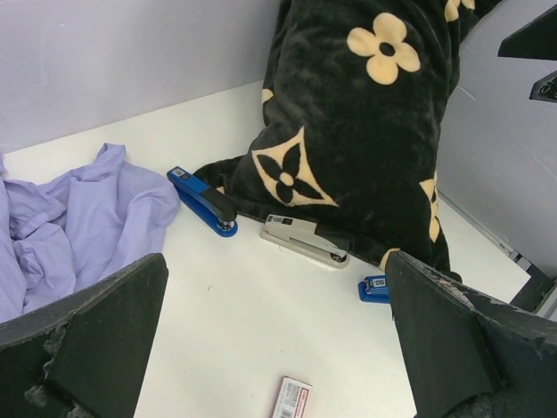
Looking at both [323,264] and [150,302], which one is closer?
[150,302]

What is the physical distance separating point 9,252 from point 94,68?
34.0cm

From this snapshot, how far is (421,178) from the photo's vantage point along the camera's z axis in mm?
596

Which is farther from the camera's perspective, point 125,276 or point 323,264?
point 323,264

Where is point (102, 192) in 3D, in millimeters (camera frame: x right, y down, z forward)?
(-261, -25, 571)

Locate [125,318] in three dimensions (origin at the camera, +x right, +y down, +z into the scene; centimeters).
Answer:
(-4.3, 3.1, 10.8)

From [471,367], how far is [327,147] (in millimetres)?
511

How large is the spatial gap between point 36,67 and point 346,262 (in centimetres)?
56.9

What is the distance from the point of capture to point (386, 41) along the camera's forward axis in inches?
22.54

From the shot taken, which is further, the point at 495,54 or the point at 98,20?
the point at 495,54

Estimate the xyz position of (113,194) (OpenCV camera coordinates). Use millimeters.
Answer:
(-248, -21, 580)

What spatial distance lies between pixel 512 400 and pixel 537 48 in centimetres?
33.3

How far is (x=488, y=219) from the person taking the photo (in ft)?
2.695

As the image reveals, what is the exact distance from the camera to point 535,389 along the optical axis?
0.062 meters

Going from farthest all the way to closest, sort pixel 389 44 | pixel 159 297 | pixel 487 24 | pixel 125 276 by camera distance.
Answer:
pixel 487 24 → pixel 389 44 → pixel 159 297 → pixel 125 276

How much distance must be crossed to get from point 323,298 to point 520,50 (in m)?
0.409

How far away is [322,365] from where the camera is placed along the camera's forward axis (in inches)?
20.72

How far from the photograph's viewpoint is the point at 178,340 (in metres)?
0.508

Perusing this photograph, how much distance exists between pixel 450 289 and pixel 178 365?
0.462 meters

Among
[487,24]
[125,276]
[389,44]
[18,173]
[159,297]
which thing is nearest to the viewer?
[125,276]

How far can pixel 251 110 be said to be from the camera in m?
0.844

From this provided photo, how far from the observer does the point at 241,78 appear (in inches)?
34.53

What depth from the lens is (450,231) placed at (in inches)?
29.19
